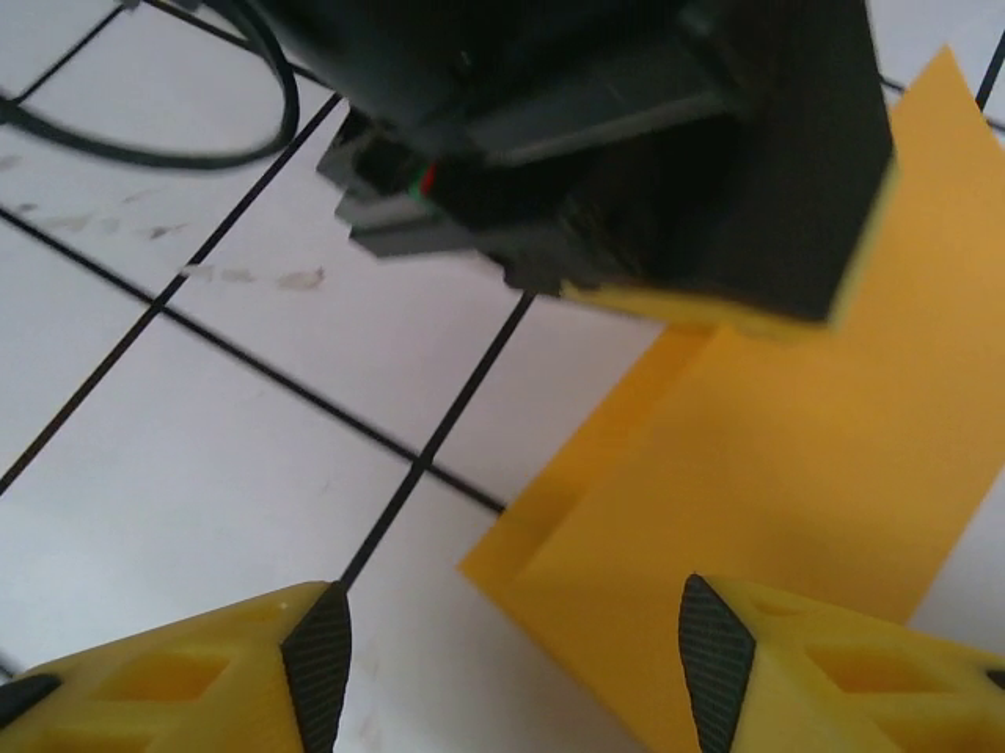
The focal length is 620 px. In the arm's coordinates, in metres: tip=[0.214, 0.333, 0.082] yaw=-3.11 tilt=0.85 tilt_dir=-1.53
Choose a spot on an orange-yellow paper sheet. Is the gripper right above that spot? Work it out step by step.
Orange-yellow paper sheet: pixel (807, 510)
Spot straight below the gripper: (518, 622)
Gap right in the image ≈ 0.076 m
Gap up in the image ≈ 0.027 m
Image right, in the arm's axes = (cos(yaw), sin(yaw)) = (cos(-3.11), sin(-3.11)) = (-1.000, -0.032)
Image up, in the arm's axes = (-sin(yaw), cos(yaw)) = (0.032, -1.000)
Move = gap right · image right + gap up · image up = 0.076 · (-1.000, -0.032) + 0.027 · (0.032, -1.000) = (-0.075, -0.029) m
Goal = tip + move = (0.214, 0.333) + (-0.075, -0.029) = (0.139, 0.304) m
Length of the move = √((-0.075)² + (-0.029)²) = 0.080 m
Lined up (within 0.02 m)? 0.080 ≥ 0.02, so no
